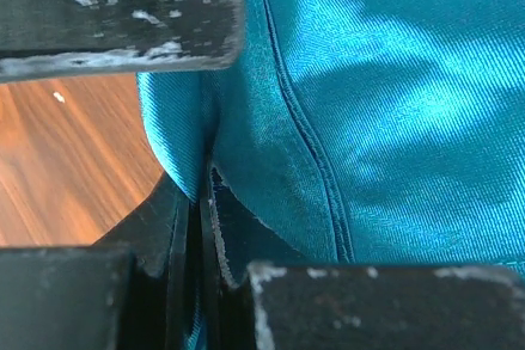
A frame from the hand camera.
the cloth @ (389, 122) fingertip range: 63 millimetres
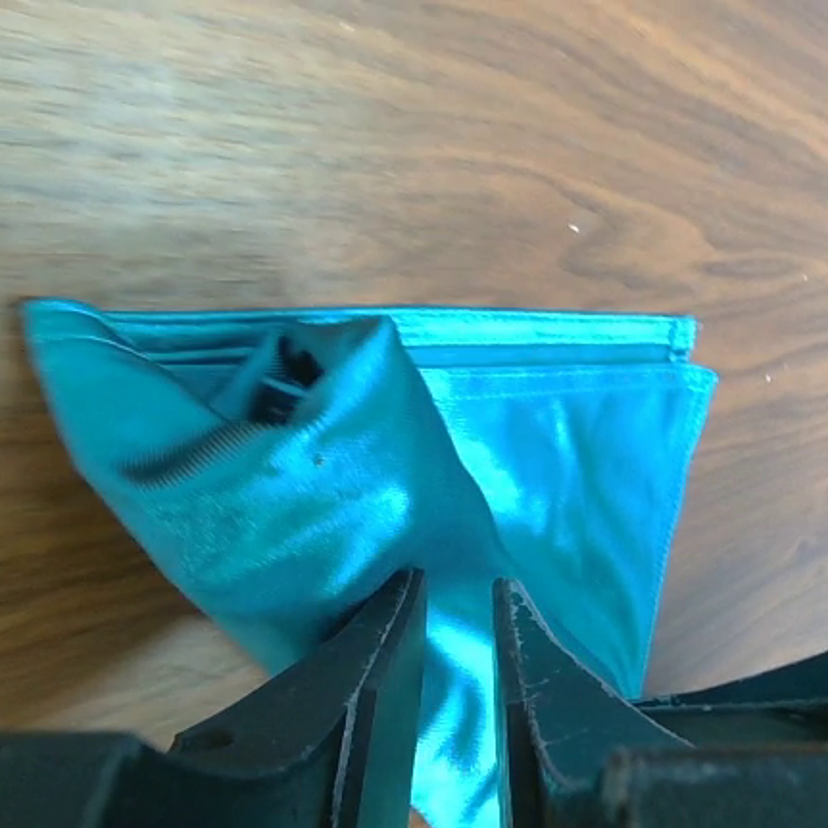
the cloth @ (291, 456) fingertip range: 49 millimetres
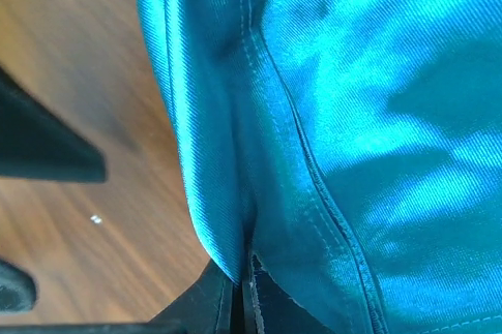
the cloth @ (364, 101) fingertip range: 70 millimetres
